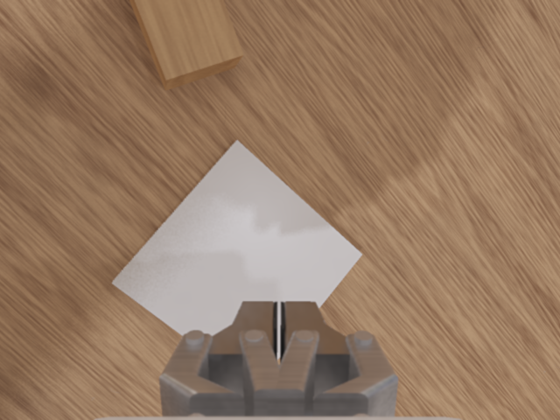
point (453, 27) vs point (16, 406), which is further away
point (453, 27)
Quick one: depth of the tile at (235, 250)? (Unit: centimetres)
20.1
Report the depth value at point (286, 175). (Unit: centimetres)
20.9
